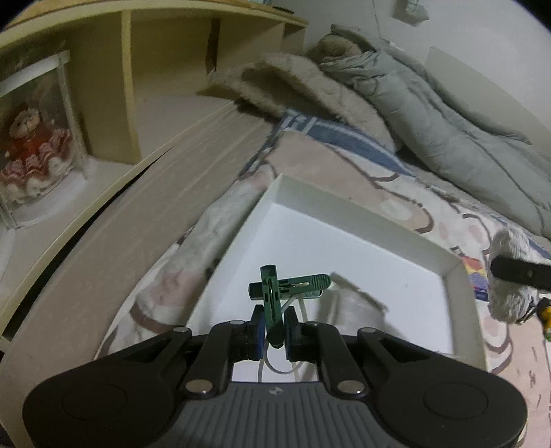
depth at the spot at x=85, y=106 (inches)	11.0
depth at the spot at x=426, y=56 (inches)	29.3
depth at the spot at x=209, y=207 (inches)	11.9
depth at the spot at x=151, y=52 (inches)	18.8
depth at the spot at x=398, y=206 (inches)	17.6
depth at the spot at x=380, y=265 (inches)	13.2
